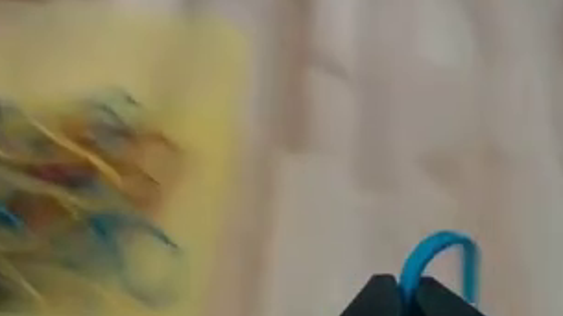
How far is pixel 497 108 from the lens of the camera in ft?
1.285

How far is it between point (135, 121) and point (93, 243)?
0.284ft

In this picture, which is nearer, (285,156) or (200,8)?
(285,156)

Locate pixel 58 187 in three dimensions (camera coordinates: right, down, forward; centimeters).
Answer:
(-11.3, 1.6, 32.0)

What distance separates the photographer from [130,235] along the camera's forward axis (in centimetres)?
32.9

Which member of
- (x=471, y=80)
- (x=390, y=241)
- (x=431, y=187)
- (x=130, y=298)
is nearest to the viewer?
(x=130, y=298)

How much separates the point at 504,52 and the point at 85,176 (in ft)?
0.970

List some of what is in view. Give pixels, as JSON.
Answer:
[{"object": "thin blue rubber band", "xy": [436, 259]}]

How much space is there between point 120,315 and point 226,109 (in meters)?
0.145

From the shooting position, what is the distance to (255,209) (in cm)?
34.2

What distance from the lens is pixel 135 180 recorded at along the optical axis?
35.2cm

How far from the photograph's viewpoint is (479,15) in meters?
0.451

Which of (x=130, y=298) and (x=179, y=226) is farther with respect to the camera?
(x=179, y=226)

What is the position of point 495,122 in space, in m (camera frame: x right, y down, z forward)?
(0.141, -0.023, 0.383)

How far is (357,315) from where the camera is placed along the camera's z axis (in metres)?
0.085

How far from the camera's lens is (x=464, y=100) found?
39.7 centimetres

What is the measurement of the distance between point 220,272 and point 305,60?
0.560ft

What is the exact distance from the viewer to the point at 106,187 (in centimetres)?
33.6
